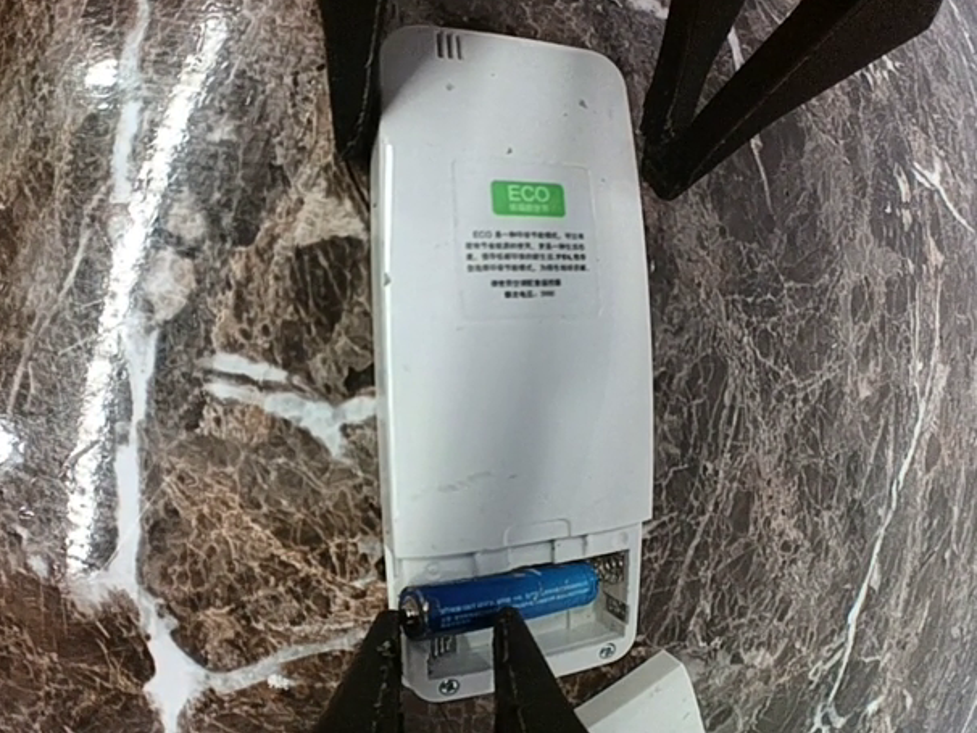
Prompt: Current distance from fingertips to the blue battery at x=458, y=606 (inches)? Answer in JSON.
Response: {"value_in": 0.4}

